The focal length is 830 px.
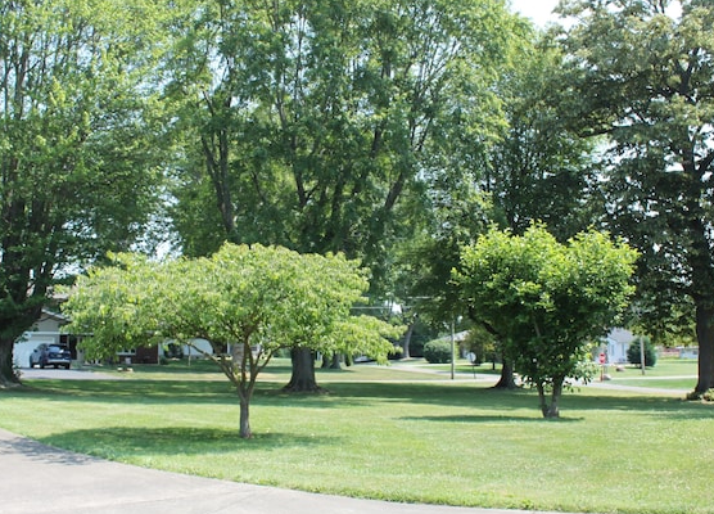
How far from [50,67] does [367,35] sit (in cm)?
1196

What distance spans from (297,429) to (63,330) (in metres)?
5.02

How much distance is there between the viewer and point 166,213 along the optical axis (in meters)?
37.0

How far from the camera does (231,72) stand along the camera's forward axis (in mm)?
32281

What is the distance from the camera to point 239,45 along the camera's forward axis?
30992mm

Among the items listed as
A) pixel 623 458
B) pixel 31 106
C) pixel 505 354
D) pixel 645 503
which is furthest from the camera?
pixel 31 106

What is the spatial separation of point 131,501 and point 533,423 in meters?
12.1

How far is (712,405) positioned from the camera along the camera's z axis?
91.7 ft

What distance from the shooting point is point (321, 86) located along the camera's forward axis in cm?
3139

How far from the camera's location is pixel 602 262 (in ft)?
66.2

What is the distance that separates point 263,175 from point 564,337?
685 inches

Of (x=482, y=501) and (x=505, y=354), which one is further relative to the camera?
(x=505, y=354)

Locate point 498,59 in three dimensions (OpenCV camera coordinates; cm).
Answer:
(560, -777, 3260)

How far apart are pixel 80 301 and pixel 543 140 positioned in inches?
1017

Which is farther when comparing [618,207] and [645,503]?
[618,207]

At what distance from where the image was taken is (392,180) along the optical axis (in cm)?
3453

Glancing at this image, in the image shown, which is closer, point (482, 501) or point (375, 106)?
point (482, 501)

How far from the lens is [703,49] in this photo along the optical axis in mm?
31005

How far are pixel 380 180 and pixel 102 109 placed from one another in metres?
11.2

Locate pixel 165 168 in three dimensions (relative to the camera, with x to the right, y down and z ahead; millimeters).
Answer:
(-8077, -3702, 34885)

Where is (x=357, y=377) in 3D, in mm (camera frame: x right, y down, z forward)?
(44, 8111, 56065)

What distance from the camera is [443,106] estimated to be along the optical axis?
106ft

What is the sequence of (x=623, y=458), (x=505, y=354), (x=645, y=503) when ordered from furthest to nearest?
(x=505, y=354)
(x=623, y=458)
(x=645, y=503)
